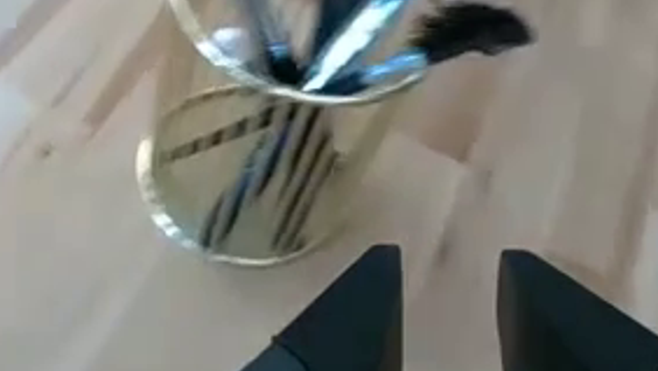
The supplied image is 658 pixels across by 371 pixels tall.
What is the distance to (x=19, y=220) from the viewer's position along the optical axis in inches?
10.43

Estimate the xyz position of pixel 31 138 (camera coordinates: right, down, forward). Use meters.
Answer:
(-0.106, -0.017, 0.281)

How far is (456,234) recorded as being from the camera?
1.005 feet

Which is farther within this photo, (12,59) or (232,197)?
(12,59)

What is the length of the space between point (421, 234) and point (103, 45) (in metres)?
0.148

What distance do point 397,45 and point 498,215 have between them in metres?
0.120

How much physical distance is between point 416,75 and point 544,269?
4.78 inches

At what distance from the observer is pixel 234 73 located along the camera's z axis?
0.627 ft

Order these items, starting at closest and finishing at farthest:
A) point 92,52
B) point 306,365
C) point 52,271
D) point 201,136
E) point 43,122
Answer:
point 306,365 < point 201,136 < point 52,271 < point 43,122 < point 92,52

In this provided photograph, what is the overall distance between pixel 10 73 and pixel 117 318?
0.106 m

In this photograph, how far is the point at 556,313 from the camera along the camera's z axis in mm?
82

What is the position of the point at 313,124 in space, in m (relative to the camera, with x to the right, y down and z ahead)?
(-0.004, -0.017, 0.208)

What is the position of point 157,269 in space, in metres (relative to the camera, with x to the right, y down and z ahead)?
(-0.058, 0.029, 0.268)

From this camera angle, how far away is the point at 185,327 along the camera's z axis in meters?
0.260

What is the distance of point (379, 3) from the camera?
216 mm

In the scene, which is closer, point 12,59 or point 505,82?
point 12,59

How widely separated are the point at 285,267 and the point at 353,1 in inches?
4.13

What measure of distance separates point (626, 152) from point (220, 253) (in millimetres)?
204

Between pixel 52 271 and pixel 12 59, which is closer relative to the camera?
pixel 52 271

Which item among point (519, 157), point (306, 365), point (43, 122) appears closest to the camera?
point (306, 365)

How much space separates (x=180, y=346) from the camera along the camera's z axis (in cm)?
25.6

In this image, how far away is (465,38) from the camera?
0.667 ft

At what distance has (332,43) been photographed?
0.720 feet
